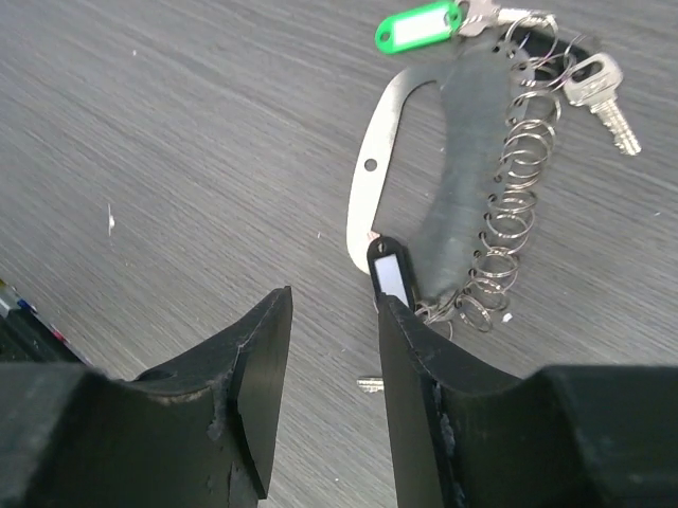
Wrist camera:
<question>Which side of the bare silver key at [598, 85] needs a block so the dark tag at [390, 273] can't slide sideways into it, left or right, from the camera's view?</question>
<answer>left</answer>
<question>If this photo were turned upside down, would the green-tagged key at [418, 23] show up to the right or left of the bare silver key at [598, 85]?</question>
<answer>right</answer>
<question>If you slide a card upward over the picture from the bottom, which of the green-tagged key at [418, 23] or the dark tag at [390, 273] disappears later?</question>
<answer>the green-tagged key</answer>
